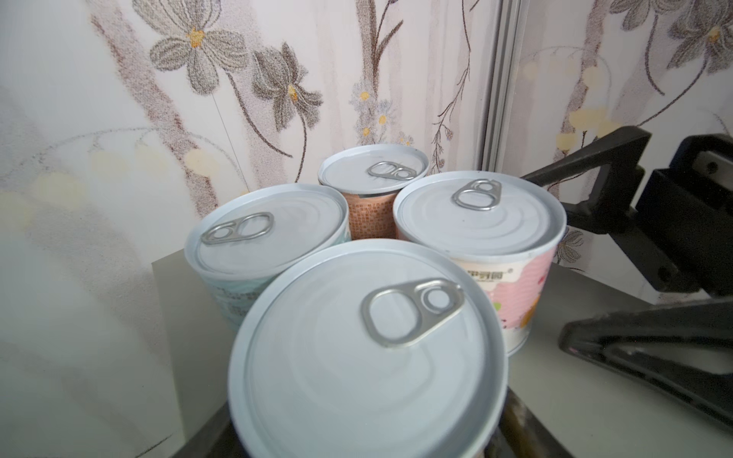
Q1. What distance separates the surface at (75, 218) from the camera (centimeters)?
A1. approx. 25.4 cm

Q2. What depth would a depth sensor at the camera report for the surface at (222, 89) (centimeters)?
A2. approx. 29.7 cm

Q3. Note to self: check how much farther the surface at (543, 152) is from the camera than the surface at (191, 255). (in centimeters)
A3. approx. 50.8 cm

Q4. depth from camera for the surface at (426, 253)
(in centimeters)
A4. approx. 9.7 cm

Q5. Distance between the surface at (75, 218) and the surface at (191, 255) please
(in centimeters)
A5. approx. 26.5 cm

